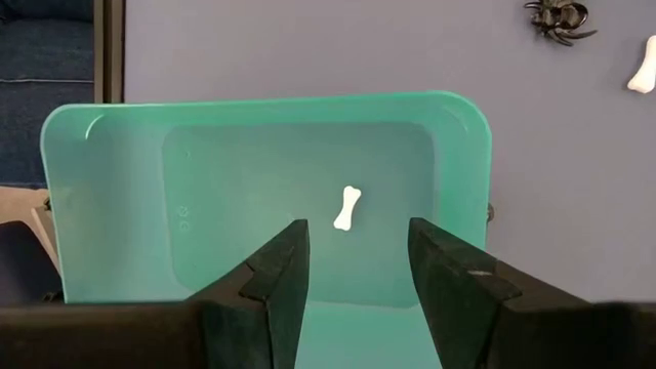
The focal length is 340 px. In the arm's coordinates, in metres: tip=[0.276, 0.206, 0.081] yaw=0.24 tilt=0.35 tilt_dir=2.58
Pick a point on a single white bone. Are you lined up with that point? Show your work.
Single white bone: pixel (349, 208)
Spot straight below the gripper: (380, 201)
Offset right in the picture: about -0.017 m
Offset up in the picture: about -0.004 m
Picture right, in the arm's axes = (cos(yaw), sin(yaw)) = (cos(0.24), sin(0.24)) = (0.971, 0.238)
Picture up, in the arm's axes = (-sin(yaw), cos(yaw)) = (-0.238, 0.971)
Move = offset right * picture right + offset up * picture up = -0.017 * (0.971, 0.238) + (-0.004) * (-0.238, 0.971) = (-0.016, -0.008) m
Target = tip + move = (0.276, 0.206) + (-0.016, -0.008) = (0.260, 0.198) m
Distance to move = sqrt((-0.016)^2 + (-0.008)^2) = 0.018 m
Lined up (within 0.02 m)? 0.018 < 0.02, so yes
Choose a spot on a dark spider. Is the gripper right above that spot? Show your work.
Dark spider: pixel (559, 16)
Spot straight below the gripper: (380, 201)
Offset right in the picture: about 0.082 m
Offset up in the picture: about 0.092 m
Picture right, in the arm's axes = (cos(yaw), sin(yaw)) = (cos(0.24), sin(0.24)) = (0.971, 0.238)
Picture up, in the arm's axes = (-sin(yaw), cos(yaw)) = (-0.238, 0.971)
Move = offset right * picture right + offset up * picture up = 0.082 * (0.971, 0.238) + 0.092 * (-0.238, 0.971) = (0.058, 0.109) m
Target = tip + move = (0.276, 0.206) + (0.058, 0.109) = (0.334, 0.315) m
Distance to move = sqrt(0.058^2 + 0.109^2) = 0.123 m
Lined up (within 0.02 m)? 0.123 >= 0.02, so no
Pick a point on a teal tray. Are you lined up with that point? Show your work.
Teal tray: pixel (113, 175)
Spot straight below the gripper: (380, 201)
Offset right in the picture: about -0.150 m
Offset up in the picture: about 0.014 m
Picture right, in the arm's axes = (cos(yaw), sin(yaw)) = (cos(0.24), sin(0.24)) = (0.971, 0.238)
Picture up, in the arm's axes = (-sin(yaw), cos(yaw)) = (-0.238, 0.971)
Move = offset right * picture right + offset up * picture up = -0.150 * (0.971, 0.238) + 0.014 * (-0.238, 0.971) = (-0.149, -0.022) m
Target = tip + move = (0.276, 0.206) + (-0.149, -0.022) = (0.127, 0.184) m
Distance to move = sqrt((-0.149)^2 + (-0.022)^2) = 0.151 m
Lined up (within 0.02 m)? 0.151 >= 0.02, so no
